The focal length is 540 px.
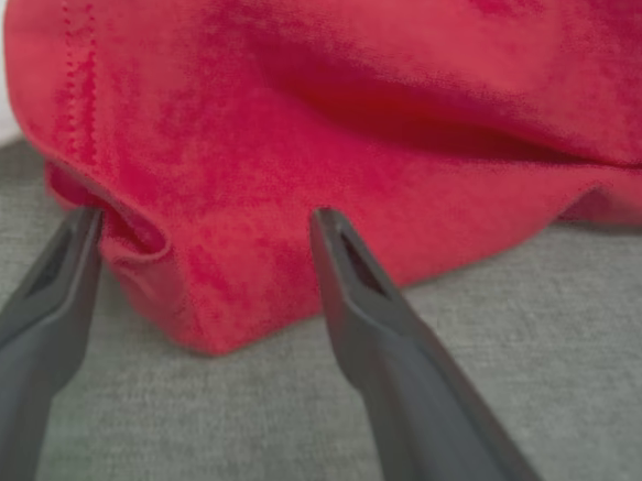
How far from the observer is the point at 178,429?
0.336 ft

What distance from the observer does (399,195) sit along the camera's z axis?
0.434 feet

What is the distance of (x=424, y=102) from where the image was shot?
0.126m

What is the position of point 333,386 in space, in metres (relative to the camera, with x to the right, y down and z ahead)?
(0.002, 0.029, 0.115)

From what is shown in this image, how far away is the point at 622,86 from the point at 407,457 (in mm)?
115

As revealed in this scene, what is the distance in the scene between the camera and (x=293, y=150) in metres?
0.126

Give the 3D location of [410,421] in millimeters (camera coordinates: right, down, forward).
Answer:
(10, 22, 70)

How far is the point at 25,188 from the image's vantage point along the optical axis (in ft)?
0.378

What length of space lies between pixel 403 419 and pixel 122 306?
0.065 m

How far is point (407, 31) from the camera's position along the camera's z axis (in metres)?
0.119

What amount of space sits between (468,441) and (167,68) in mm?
84

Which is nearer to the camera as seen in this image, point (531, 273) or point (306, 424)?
point (306, 424)

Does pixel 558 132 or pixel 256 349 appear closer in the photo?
pixel 256 349

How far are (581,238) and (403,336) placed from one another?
0.090 meters

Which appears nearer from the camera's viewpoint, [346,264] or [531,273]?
[346,264]

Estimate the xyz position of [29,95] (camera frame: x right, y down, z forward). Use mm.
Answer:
(-58, -29, 98)

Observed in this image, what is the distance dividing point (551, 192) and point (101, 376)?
4.34 inches

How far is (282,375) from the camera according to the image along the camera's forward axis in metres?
0.113

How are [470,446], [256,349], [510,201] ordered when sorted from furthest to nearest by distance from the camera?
[510,201], [256,349], [470,446]

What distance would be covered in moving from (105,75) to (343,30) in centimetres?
5.1

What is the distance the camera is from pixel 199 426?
0.104 m

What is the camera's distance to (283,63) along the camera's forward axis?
11.5 centimetres

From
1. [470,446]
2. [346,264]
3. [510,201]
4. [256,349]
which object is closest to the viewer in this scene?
[470,446]
